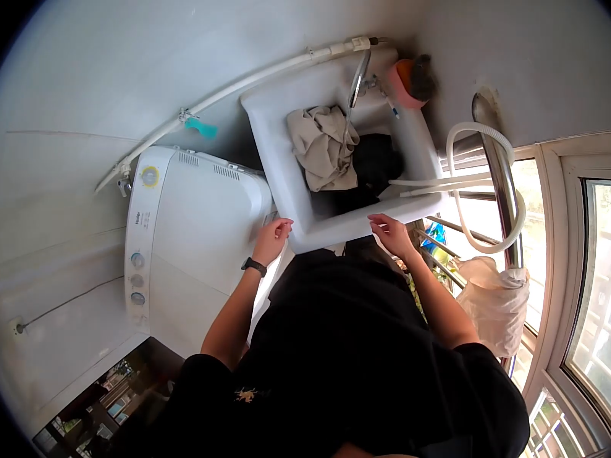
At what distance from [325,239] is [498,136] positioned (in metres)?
0.556

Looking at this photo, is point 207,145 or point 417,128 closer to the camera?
point 417,128

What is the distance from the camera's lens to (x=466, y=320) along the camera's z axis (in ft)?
1.189

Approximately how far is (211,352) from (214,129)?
67.5 cm

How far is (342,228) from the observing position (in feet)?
2.433

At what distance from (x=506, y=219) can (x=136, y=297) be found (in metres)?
1.197

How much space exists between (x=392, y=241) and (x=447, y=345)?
0.277 metres

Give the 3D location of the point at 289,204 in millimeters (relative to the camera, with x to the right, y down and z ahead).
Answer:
(-52, -78, 743)

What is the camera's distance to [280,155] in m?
0.767

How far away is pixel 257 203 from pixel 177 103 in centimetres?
40.3

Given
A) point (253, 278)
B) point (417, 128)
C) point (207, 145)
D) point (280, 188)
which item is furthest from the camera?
point (207, 145)

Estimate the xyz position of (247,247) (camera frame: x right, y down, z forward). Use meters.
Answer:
(-0.165, 0.052, 0.660)

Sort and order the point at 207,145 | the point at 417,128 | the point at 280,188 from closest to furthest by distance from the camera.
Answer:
1. the point at 417,128
2. the point at 280,188
3. the point at 207,145

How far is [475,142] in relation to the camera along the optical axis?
16.38 inches

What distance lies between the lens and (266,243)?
1.872 ft

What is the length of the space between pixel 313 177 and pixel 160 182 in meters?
0.555

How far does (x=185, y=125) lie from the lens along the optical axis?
57.5 cm

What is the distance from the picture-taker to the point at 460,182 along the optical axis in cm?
54.2

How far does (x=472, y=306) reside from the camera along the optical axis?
19.17 inches

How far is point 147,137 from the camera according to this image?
58.8 centimetres

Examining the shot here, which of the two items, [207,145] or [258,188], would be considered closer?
[258,188]

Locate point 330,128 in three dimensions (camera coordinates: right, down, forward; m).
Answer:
(0.086, -0.360, 0.784)
